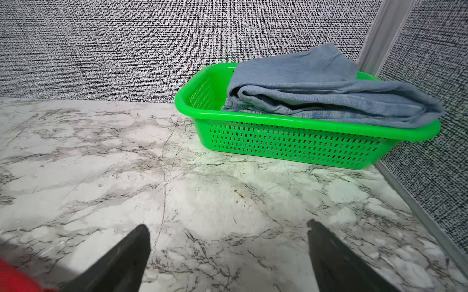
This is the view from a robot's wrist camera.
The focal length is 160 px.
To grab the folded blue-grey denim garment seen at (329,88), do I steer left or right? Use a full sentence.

With respect to the fingers, the folded blue-grey denim garment seen at (329,88) is located on the right.

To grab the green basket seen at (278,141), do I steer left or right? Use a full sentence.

With respect to the fingers, the green basket seen at (278,141) is located on the right.

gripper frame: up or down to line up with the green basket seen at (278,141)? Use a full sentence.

In the gripper frame, pointing straight at the green basket seen at (278,141) requires the gripper to move down.

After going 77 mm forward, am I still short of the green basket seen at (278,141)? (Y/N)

Y.

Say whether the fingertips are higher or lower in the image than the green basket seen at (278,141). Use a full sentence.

The fingertips are lower in the image.

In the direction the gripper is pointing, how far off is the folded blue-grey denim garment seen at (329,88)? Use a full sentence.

Projected onto the approach axis, the distance from the fingertips to the folded blue-grey denim garment seen at (329,88) comes to 0.148 m.

